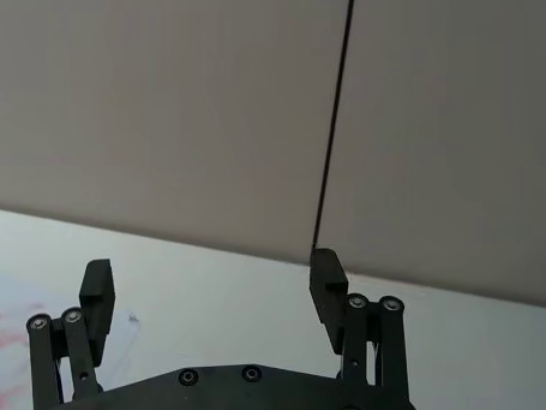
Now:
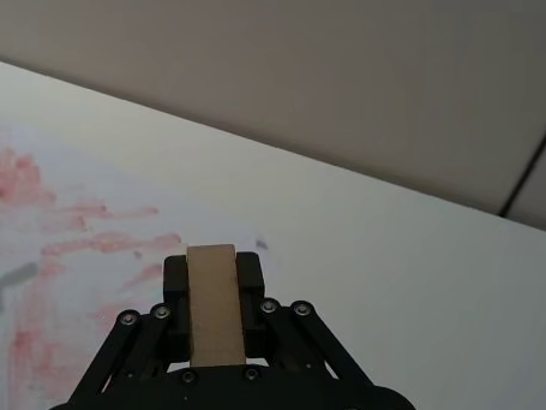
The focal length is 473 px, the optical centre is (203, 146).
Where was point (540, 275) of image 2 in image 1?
hidden
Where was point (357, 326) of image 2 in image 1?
hidden
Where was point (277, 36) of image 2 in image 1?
[133, 152]
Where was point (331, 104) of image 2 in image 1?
[181, 200]
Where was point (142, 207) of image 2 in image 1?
[28, 305]
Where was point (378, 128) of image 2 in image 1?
[219, 215]
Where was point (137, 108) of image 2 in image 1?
[20, 223]
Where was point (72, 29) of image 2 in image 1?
out of view
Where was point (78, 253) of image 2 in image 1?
out of view
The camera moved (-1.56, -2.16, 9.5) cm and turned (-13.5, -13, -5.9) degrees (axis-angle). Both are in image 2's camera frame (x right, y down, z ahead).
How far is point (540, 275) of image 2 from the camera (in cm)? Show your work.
In image 1: hidden, so can't triangulate
Estimated depth ≈ 31.4 cm
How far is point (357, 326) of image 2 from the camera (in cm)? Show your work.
In image 1: hidden, so can't triangulate
Estimated depth ≈ 28.8 cm
